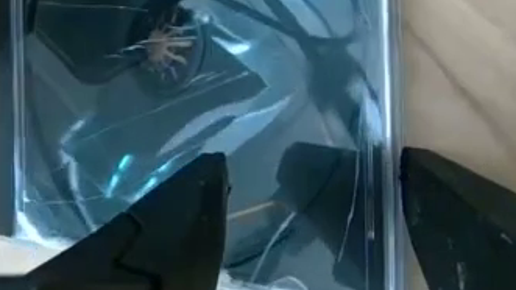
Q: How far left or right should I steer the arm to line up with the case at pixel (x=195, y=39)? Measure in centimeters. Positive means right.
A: -2.7
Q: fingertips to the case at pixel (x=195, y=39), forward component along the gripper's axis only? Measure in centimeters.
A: 2.2
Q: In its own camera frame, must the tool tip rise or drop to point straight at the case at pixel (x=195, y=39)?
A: up
